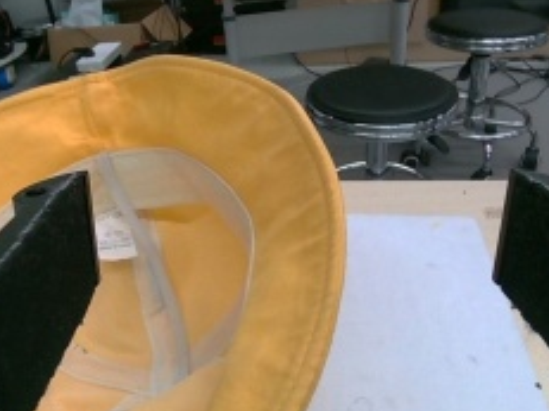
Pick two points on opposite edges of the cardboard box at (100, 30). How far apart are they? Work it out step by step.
Actual size ≈ 64.7 cm
Opposite edges: (49, 41), (175, 15)
Size in pixels = √((175 - 49)² + (41 - 15)²) = 129 px
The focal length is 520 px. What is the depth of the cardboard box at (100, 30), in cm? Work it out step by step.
Distance = focal length × actual size / size in pixels = 520 × 64.7 / 129 = 260.8 cm
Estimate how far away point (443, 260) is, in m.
0.29
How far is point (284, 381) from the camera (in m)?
0.12
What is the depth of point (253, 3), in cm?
249.3
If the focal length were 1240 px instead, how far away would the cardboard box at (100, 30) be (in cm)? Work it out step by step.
Distance = focal length × actual size / size in pixels = 1240 × 64.7 / 129 = 621.9 cm
